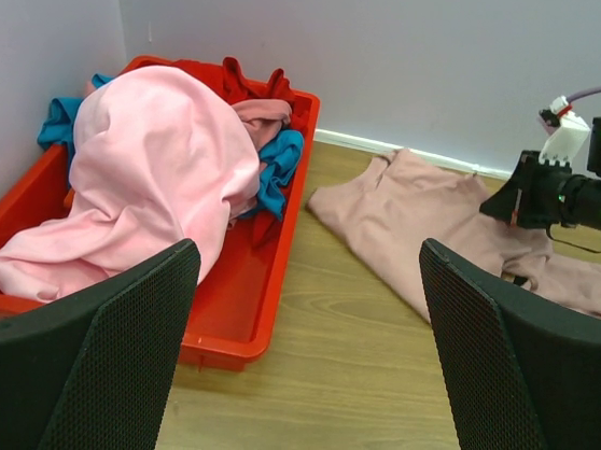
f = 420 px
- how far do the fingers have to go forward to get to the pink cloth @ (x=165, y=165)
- 21.2 centimetres
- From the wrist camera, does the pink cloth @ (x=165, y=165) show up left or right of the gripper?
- left
